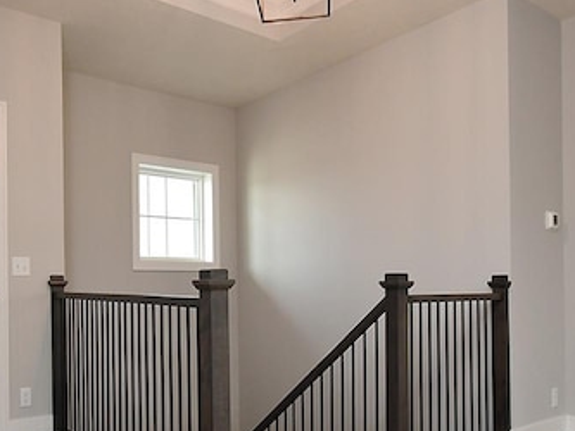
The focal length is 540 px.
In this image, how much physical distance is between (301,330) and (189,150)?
6.94 feet

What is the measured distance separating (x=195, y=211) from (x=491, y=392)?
11.1 feet

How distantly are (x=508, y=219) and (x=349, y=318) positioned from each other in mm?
1537

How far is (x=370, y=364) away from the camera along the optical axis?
4132 mm

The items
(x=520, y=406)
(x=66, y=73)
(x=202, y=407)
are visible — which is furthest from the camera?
(x=66, y=73)

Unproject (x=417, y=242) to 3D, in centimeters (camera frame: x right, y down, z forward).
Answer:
(91, 20, 393)

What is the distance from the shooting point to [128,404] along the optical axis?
2.89 meters

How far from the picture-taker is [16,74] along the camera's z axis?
357 cm

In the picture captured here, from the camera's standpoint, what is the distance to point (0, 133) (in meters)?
3.45

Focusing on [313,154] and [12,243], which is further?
[313,154]

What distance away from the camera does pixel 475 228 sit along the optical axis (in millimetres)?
3576

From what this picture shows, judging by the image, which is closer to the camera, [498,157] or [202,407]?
[202,407]

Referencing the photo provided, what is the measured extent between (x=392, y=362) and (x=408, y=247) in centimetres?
138

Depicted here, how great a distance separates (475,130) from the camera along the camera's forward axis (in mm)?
3617

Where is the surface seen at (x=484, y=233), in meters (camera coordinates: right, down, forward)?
(1.23, 0.13, 3.52)

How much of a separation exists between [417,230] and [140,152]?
106 inches

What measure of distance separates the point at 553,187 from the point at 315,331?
2154 mm

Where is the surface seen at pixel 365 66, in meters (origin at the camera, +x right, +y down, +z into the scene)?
(0.60, -1.15, 4.42)

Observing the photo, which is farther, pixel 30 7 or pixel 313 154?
pixel 313 154

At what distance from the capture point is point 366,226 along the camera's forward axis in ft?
14.2

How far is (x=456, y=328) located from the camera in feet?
11.3

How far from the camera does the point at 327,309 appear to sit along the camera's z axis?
4616mm

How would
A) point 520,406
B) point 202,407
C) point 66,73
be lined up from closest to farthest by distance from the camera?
point 202,407
point 520,406
point 66,73
